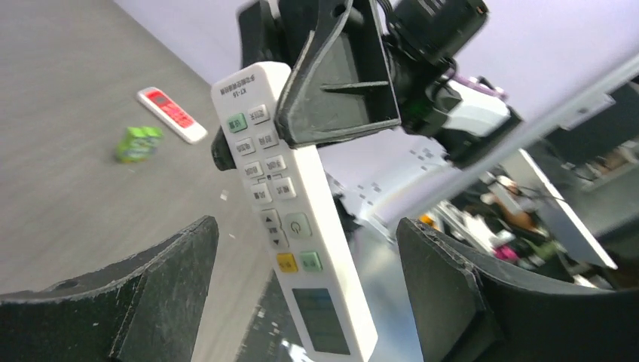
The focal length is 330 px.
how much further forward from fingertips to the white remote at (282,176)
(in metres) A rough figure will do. 0.01
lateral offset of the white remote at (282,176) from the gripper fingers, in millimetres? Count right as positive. -13
